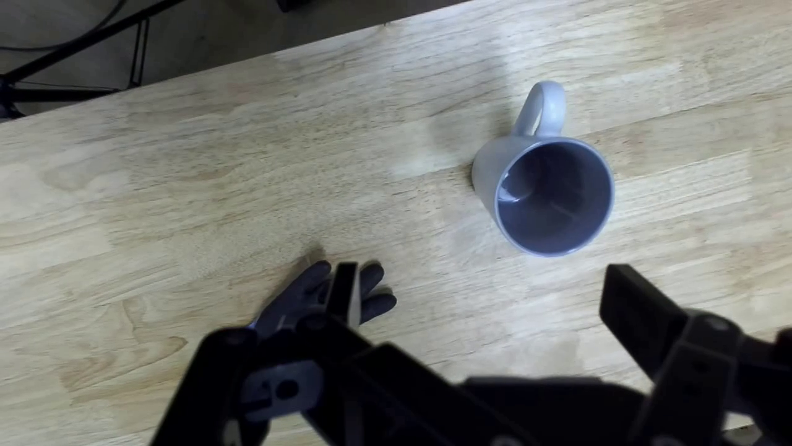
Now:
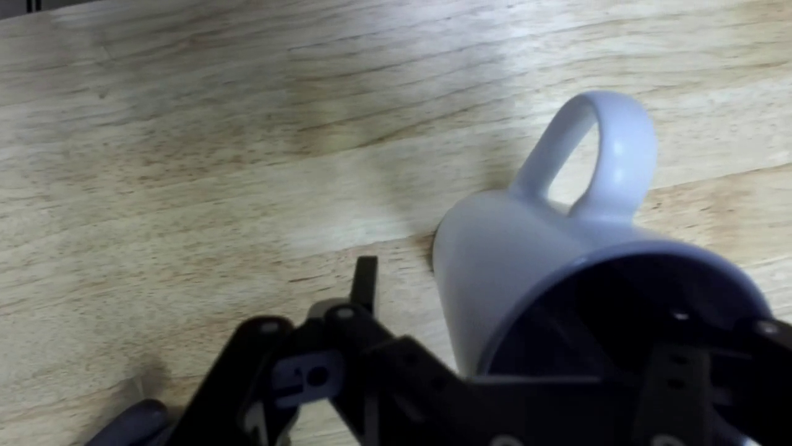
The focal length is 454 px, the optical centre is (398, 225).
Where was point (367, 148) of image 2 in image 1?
[434, 117]
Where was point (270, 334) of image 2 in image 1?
on the gripper
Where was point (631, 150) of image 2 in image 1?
[558, 102]
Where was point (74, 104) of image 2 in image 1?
[281, 101]
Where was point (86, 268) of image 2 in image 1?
[282, 191]
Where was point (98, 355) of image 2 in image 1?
[286, 242]
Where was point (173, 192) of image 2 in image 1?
[330, 146]
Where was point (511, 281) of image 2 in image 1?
[512, 156]
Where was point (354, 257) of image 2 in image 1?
[428, 179]
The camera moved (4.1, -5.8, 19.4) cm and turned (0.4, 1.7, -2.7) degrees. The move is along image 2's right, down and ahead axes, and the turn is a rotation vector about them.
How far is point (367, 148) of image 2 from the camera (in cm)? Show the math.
Match in image 1: (434, 117)
Lens distortion: small
Without the rotation = (434, 117) rotated by (-0.4, -1.7, 2.7) degrees = (425, 122)
Shift in x = 425 − 367 = 58 px
Pixels from centre = 425 − 398 = 27 px
Depth = (focal length × move right − pixels from centre × move ahead) ÷ shift = (454 × 4.1 − 27 × 19.4) ÷ 58 = (1861.4 − 523.8) ÷ 58 = 1337.6 ÷ 58 = 23.1 cm
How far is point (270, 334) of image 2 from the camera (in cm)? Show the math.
Match in image 1: it moves with the camera, so can't triangulate
Depth ≈ 10.9 cm
